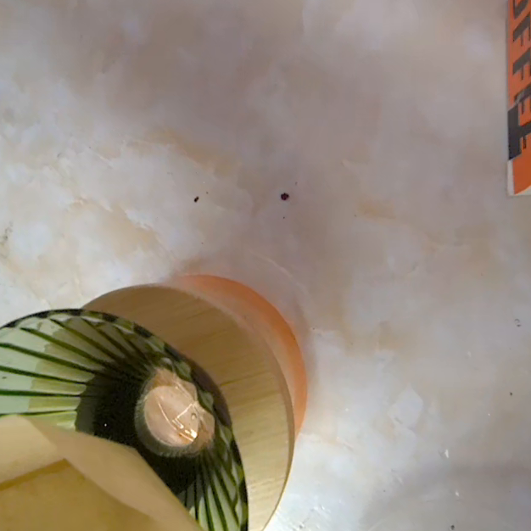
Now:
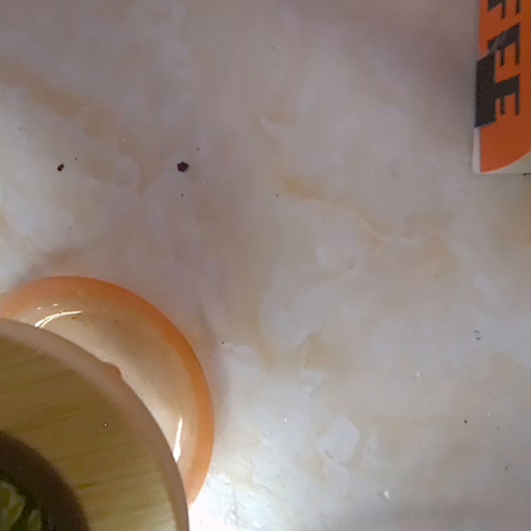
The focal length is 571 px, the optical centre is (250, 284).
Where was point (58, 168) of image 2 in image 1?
[195, 200]
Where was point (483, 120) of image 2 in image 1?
[513, 153]
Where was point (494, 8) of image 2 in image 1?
[516, 72]
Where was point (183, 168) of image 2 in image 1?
[285, 197]
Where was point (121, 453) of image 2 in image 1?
[251, 362]
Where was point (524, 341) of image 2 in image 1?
out of view
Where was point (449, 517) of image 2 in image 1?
[500, 475]
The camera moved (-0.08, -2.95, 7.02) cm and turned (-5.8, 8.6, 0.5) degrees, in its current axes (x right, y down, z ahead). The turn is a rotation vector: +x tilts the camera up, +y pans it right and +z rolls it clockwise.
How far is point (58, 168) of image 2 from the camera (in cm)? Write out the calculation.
Same point in image 1: (195, 200)
Lens distortion: small, but non-square pixels can throw off triangulation
Depth ≈ 21.8 cm
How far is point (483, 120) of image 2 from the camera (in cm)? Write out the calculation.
Same point in image 1: (513, 153)
Lens distortion: small, but non-square pixels can throw off triangulation
Depth ≈ 19.5 cm
